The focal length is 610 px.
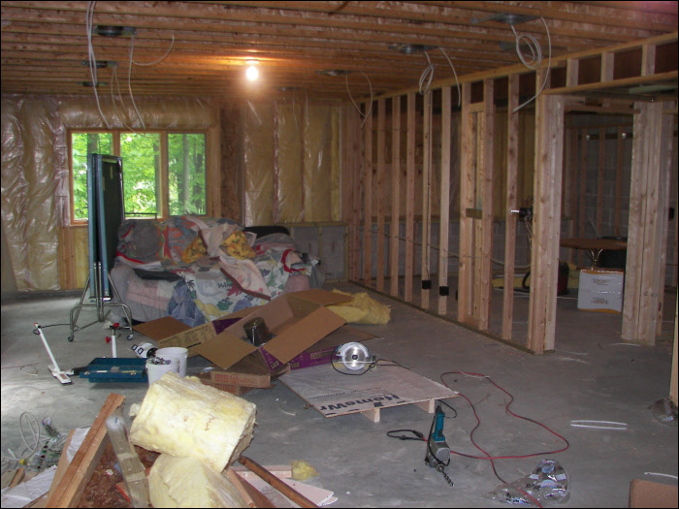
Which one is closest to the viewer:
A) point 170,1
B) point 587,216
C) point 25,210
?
point 170,1

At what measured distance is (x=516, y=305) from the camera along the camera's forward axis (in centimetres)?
724

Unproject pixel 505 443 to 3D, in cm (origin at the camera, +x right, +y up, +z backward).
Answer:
(98, -111, -361)

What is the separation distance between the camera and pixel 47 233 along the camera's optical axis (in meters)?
7.88

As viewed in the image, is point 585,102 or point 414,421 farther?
point 585,102

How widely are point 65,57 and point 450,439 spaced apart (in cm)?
438

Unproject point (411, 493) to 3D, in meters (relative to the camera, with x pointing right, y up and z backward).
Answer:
(0.36, -1.19, -3.05)

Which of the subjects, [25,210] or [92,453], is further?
[25,210]

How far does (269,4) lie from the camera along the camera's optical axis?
3.59 meters

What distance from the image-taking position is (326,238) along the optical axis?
8680 millimetres

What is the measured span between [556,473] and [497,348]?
2.44m

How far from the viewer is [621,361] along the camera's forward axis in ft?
17.0

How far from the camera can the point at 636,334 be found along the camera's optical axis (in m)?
5.71

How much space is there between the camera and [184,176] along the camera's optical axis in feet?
27.3

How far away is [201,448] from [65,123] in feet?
20.8

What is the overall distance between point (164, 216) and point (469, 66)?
14.9 feet

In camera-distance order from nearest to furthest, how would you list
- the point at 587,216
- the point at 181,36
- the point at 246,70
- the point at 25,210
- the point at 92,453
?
the point at 92,453 < the point at 181,36 < the point at 246,70 < the point at 25,210 < the point at 587,216

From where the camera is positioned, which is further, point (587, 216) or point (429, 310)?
point (587, 216)

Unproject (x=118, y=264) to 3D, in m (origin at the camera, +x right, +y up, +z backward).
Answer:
(-2.37, -0.10, -6.59)

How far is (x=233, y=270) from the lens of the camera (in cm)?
645

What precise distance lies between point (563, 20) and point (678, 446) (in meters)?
2.75

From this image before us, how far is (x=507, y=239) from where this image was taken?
563cm

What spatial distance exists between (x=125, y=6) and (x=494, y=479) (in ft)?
11.0
